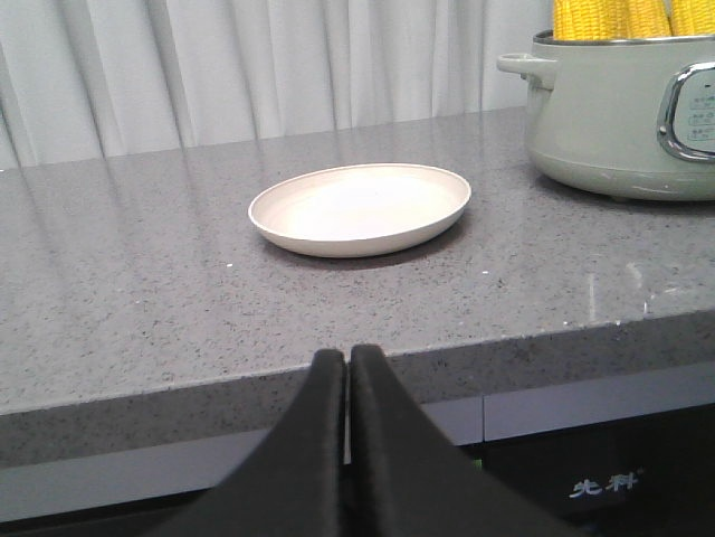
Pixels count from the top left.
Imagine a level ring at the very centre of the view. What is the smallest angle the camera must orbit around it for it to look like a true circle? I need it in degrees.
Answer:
64°
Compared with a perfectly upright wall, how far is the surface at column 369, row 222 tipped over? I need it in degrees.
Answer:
88°
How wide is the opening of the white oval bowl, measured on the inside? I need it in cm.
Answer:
18.7 cm
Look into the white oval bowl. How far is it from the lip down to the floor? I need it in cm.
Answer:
2.5 cm
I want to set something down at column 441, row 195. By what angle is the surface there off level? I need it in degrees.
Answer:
25°
